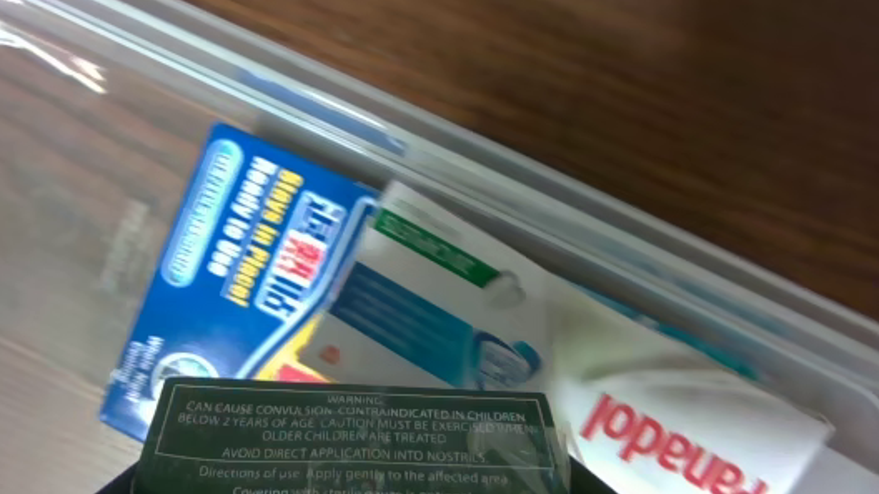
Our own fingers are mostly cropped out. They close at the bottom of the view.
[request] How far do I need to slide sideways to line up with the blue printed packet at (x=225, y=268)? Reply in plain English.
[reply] Roughly 39 millimetres to the left for the blue printed packet at (x=225, y=268).
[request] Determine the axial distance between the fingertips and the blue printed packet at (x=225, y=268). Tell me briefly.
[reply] 69 millimetres ahead.
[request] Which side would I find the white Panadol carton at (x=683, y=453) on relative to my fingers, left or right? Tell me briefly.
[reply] That's right.
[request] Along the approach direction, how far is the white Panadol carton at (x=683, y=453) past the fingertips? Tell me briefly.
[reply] Roughly 24 millimetres.
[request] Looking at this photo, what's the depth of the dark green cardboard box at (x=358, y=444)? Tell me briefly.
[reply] Somewhere near 78 millimetres.
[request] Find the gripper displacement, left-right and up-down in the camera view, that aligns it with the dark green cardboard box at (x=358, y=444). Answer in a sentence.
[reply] The move is 0 millimetres to the left and 19 millimetres up.
